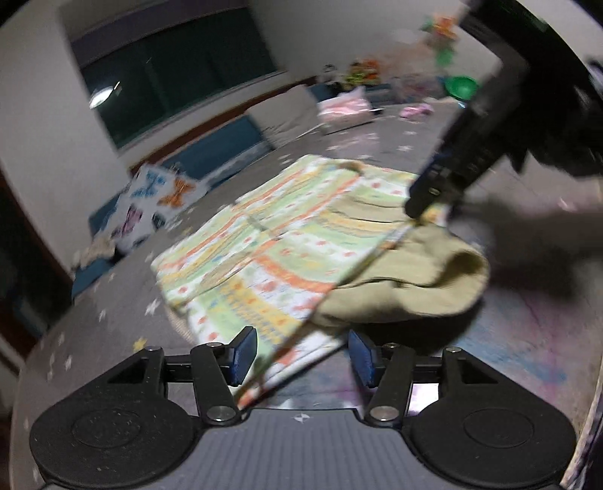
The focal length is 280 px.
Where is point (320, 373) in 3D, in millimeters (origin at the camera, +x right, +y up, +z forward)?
(12, -70, 173)

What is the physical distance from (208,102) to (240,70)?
26.38 inches

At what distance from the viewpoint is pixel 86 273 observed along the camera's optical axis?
1.03 metres

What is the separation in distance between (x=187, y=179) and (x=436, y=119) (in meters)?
1.47

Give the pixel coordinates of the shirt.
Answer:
[264,245]

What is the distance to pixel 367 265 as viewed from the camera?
8.41 inches

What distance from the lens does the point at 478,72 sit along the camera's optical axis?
4.406ft

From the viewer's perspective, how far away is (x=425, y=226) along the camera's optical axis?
22.0cm

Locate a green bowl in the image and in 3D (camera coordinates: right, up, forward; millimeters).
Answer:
(462, 86), at (1144, 1284, 1462)

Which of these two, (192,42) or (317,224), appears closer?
(317,224)

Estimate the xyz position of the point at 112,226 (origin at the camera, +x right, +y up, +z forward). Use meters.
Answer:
(-1.080, 0.220, 1.311)

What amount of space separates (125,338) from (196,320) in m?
0.14

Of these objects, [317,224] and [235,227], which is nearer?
[317,224]

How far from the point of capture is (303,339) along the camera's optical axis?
18.9 centimetres

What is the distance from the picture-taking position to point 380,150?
16.87 inches

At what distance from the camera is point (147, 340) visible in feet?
0.88

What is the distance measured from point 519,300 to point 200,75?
10.249 ft

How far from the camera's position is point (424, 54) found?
1.55 m

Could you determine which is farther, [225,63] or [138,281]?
[225,63]
